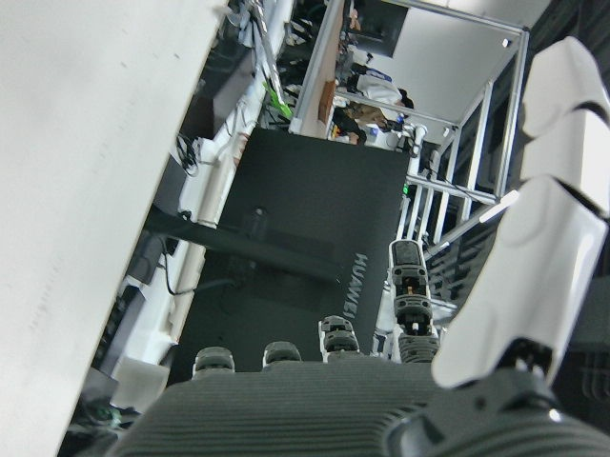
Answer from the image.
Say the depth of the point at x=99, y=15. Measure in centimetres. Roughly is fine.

about 35 centimetres

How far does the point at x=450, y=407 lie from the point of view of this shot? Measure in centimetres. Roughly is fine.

about 8 centimetres

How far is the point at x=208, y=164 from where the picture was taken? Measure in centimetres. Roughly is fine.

about 97 centimetres

